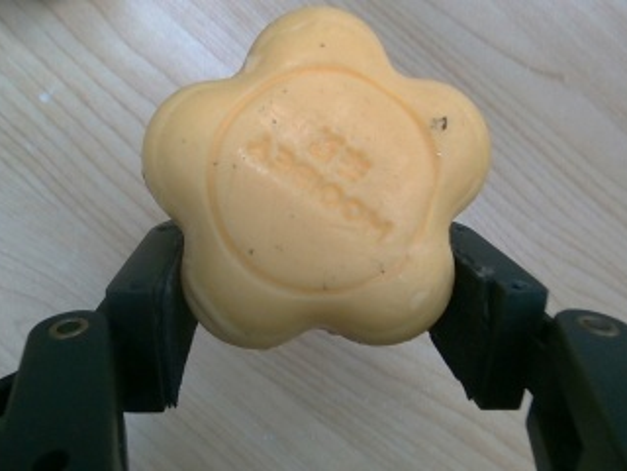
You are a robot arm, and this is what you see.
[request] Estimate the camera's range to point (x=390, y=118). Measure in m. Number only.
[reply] 0.067
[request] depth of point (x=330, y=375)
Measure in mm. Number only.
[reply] 179
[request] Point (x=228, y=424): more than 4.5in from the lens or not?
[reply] yes
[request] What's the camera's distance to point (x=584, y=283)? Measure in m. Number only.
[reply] 0.194
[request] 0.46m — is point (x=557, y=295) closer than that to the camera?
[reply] yes
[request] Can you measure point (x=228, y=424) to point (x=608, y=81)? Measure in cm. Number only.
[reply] 21.4
